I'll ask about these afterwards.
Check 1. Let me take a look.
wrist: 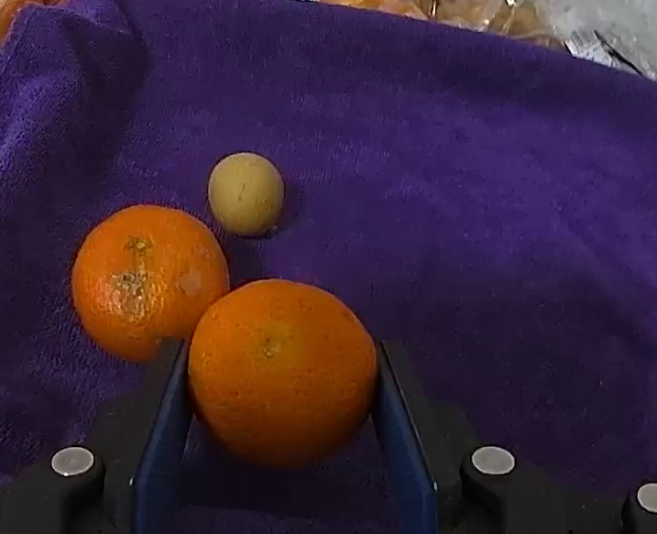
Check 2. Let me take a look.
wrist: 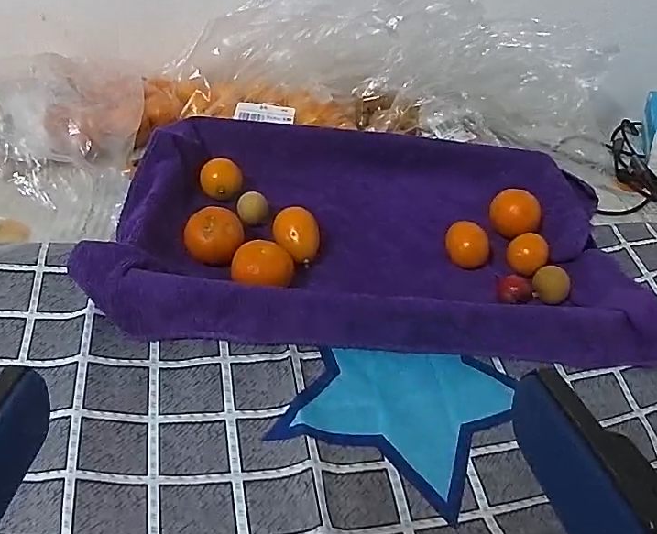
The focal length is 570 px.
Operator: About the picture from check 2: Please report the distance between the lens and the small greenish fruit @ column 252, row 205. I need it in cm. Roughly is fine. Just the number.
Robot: 41
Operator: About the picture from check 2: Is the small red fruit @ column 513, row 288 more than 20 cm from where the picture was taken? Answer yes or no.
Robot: Yes
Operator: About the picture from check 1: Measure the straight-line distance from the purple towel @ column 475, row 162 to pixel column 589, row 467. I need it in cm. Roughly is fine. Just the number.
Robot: 13
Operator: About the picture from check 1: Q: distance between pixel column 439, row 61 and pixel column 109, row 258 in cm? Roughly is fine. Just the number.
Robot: 17
